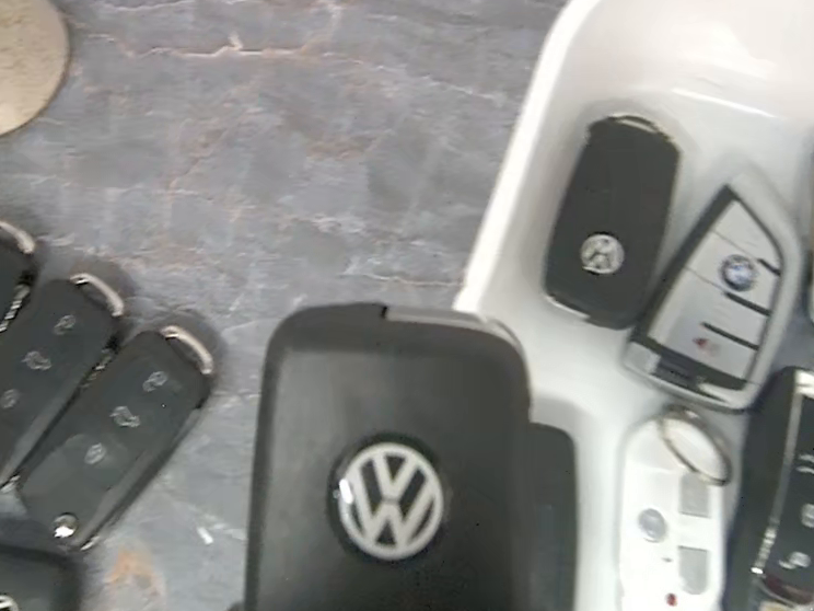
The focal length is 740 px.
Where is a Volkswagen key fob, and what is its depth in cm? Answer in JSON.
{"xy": [620, 188], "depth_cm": 24.1}
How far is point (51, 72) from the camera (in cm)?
27.9
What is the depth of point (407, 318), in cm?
8.7
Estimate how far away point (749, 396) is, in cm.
22.3
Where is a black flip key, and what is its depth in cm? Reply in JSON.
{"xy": [109, 444], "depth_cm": 23.2}
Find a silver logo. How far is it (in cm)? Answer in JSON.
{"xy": [387, 490], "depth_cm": 8.2}
